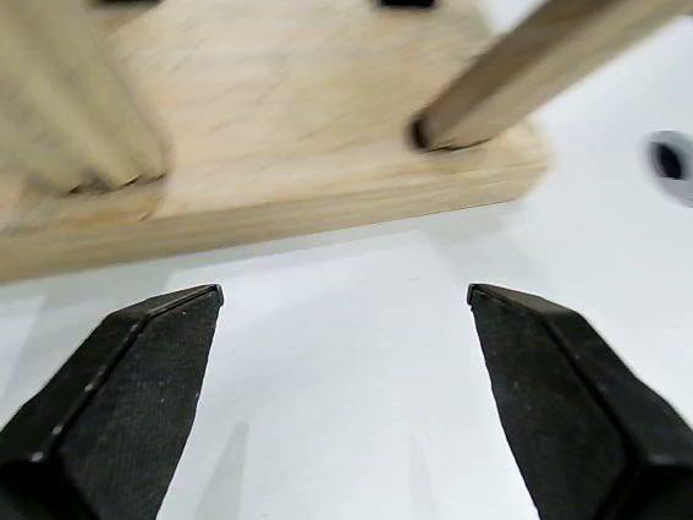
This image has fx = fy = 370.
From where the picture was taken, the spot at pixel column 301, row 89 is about 0.17 meters away.
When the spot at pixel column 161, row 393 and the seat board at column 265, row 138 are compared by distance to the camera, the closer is the spot at pixel column 161, row 393.
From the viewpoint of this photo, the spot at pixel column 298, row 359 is 0.15 meters away.
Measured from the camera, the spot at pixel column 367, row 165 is 0.16 meters away.
